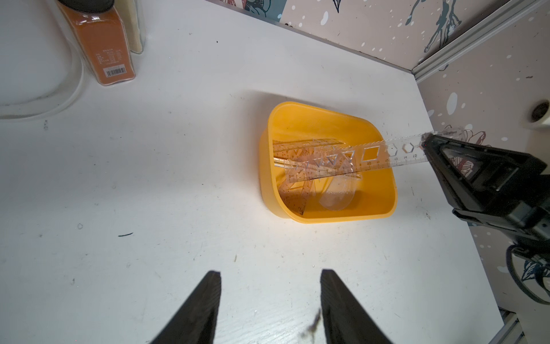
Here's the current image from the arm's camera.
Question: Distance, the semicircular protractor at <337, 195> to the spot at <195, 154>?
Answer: 9.9 in

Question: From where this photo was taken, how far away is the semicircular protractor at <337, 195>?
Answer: 13.9 in

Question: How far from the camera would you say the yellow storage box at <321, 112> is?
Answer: 12.3 in

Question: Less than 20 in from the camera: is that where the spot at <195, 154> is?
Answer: Yes

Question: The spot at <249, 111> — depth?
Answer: 12.9 in

